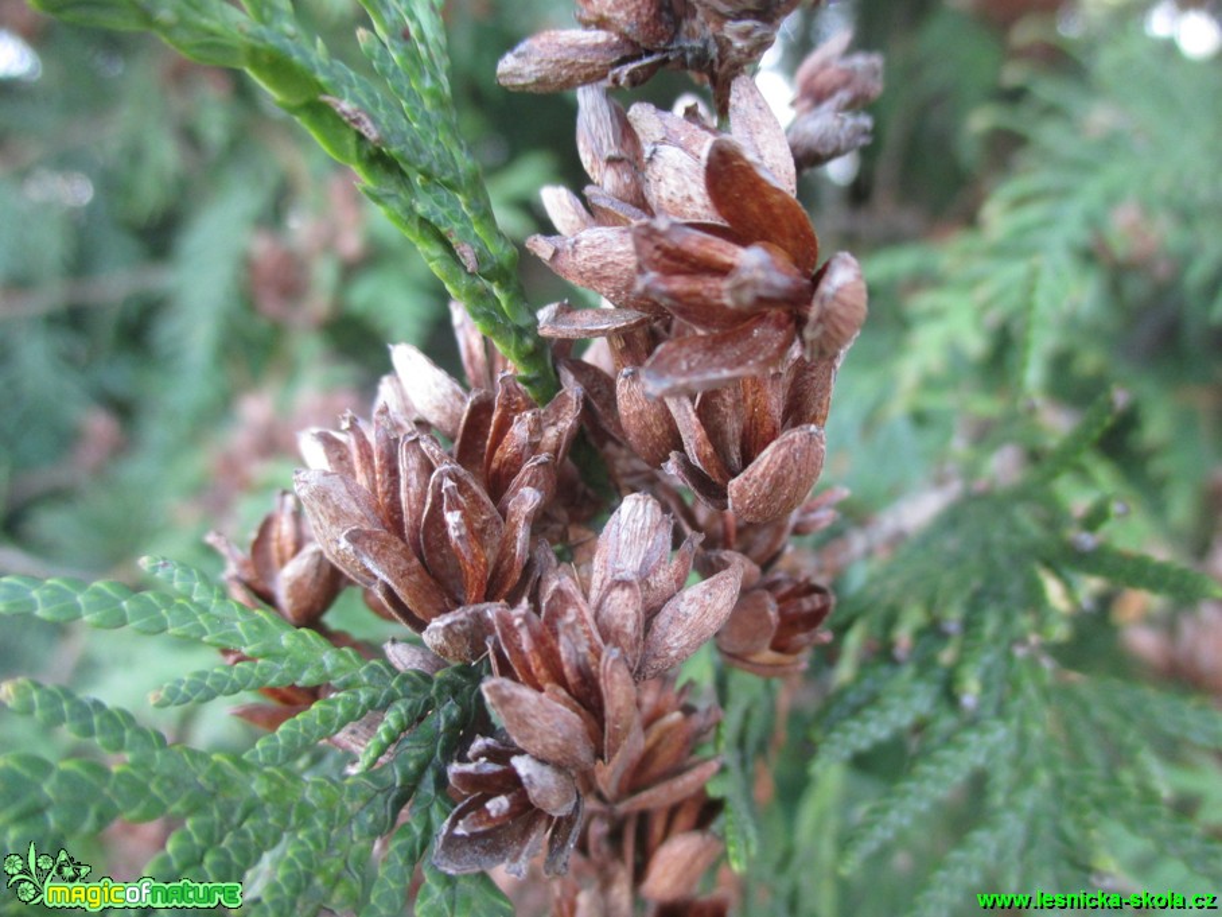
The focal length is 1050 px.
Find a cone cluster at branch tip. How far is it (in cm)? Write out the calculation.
Position in the image: (664, 445)
Edges: (489, 869), (744, 0)
Apparent span = √((744 − 489)² + (869 − 0)²) = 906 px
Actual span ≈ 4.8 cm
Distance = focal length × actual span ÷ apparent span = 1050 × 4.8 ÷ 906 = 5.6 cm
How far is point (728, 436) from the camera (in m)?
0.054
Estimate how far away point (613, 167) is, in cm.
5.8
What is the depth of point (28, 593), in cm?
5.1
